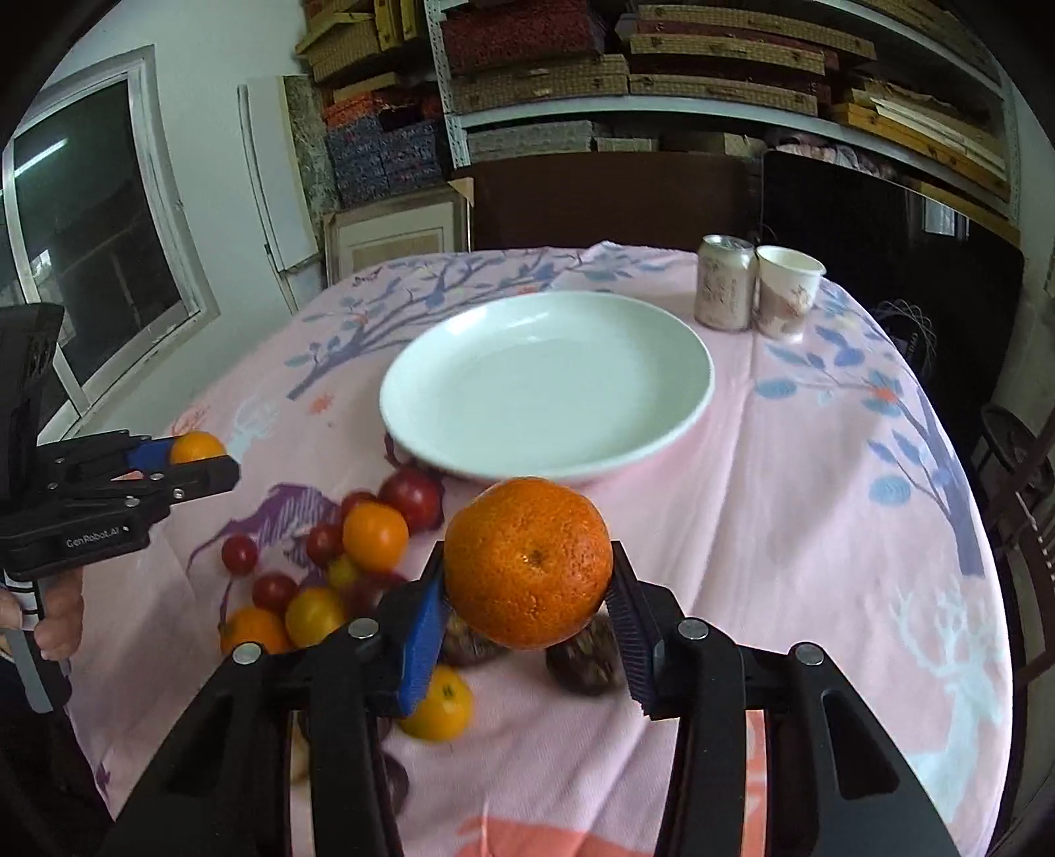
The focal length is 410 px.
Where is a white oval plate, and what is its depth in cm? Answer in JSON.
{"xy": [554, 385], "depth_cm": 32.9}
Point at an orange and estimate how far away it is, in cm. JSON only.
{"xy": [529, 552], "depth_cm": 9.3}
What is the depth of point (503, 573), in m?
0.089
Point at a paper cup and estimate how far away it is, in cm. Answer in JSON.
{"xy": [789, 275], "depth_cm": 29.2}
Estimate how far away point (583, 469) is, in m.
0.210
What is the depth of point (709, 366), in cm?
26.9
